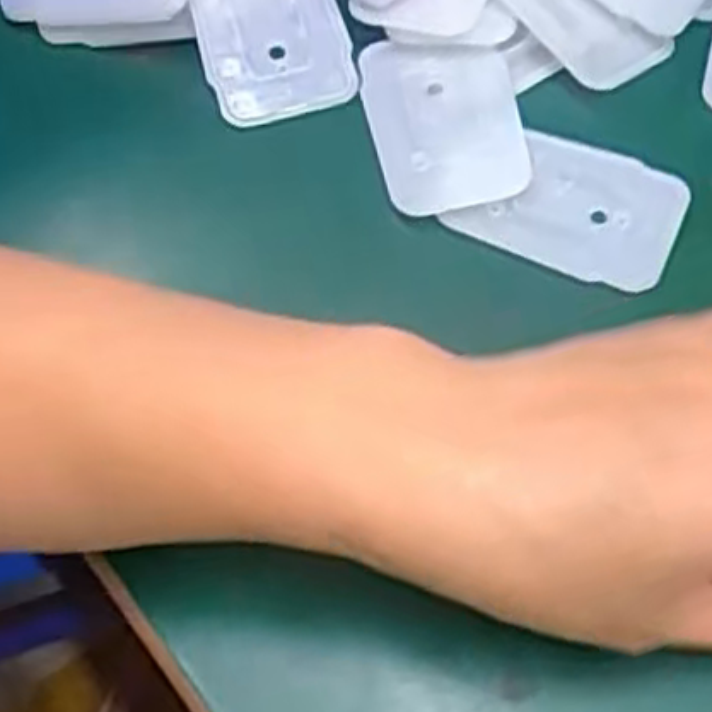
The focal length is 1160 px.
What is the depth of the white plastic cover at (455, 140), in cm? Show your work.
Edges: (439, 48), (439, 217)
Physical size ≈ 5.2 cm
Apparent size = 217 - 48 = 169 px
Depth = focal length × physical size / apparent size = 1160 × 5.2 / 169 = 35.7 cm
